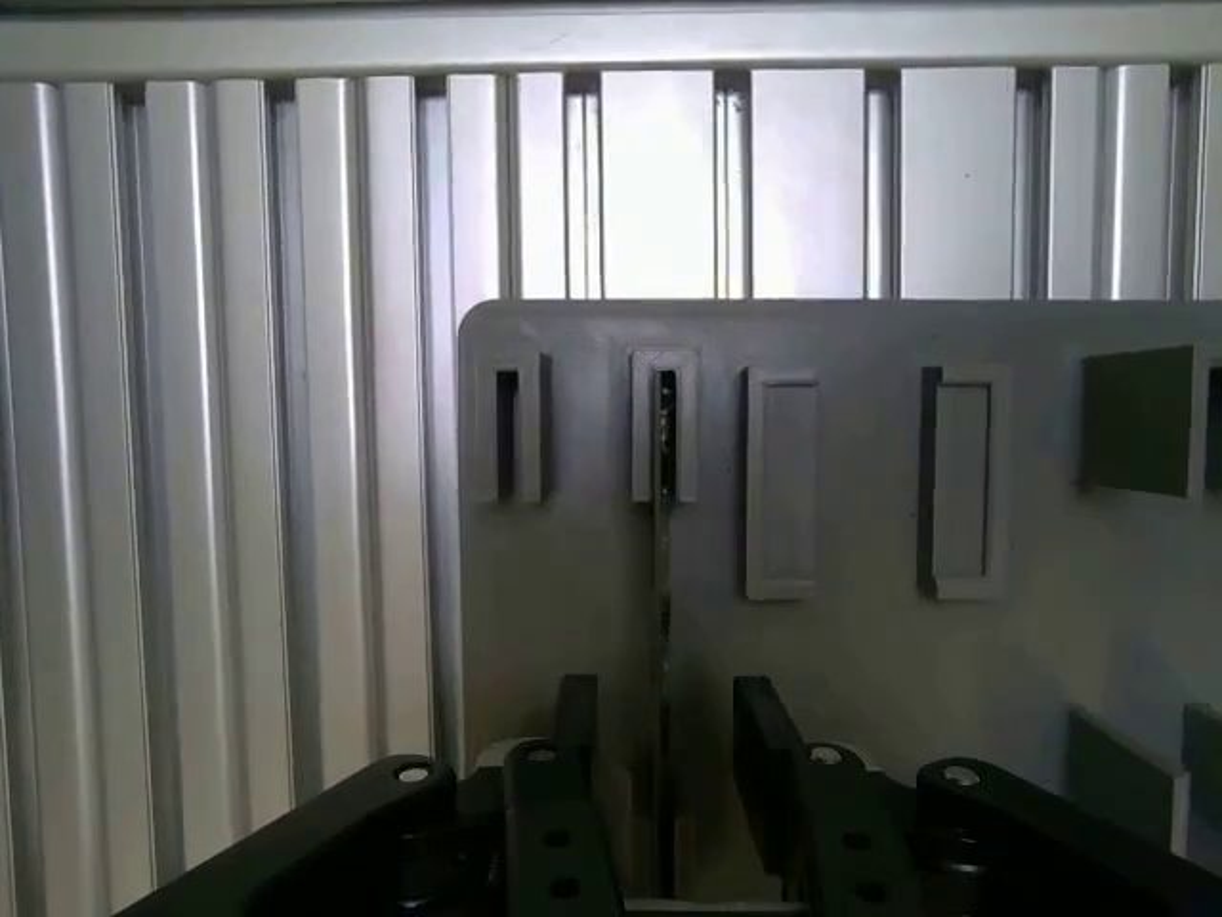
What displacement of the grey fixture plate at column 1100, row 619, in camera-frame left/right, up/down and forward/back, would make it coincide with the grey slot block at column 783, row 400?
A) 3.4 inches to the right, 2.2 inches up, 0.4 inches back B) 3.4 inches to the right, 2.2 inches down, 0.4 inches back C) 3.4 inches to the left, 2.2 inches up, 0.4 inches back D) 3.4 inches to the left, 2.2 inches down, 0.4 inches back
Answer: C
Is the grey slot block at column 783, row 400 less wide than 1.7 inches?
A) Yes B) No
Answer: A
